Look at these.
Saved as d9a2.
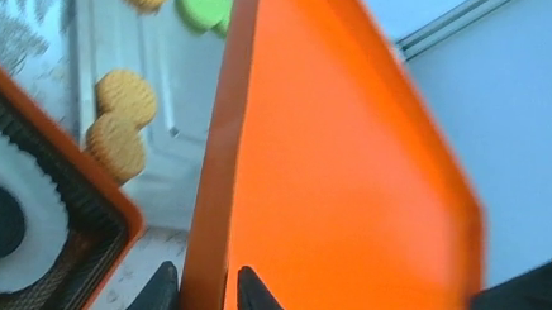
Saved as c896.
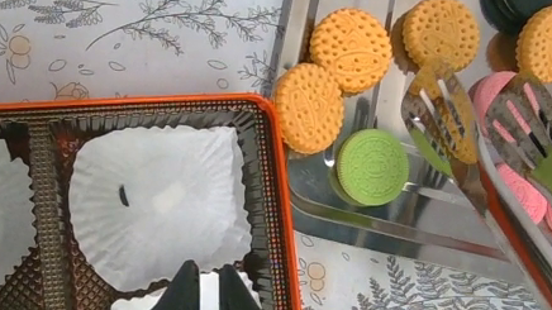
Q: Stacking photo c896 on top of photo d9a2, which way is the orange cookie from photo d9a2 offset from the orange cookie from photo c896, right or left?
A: Left.
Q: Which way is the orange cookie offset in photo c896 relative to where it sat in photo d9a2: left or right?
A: Right.
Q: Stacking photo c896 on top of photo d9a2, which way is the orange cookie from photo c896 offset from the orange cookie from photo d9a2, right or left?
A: Right.
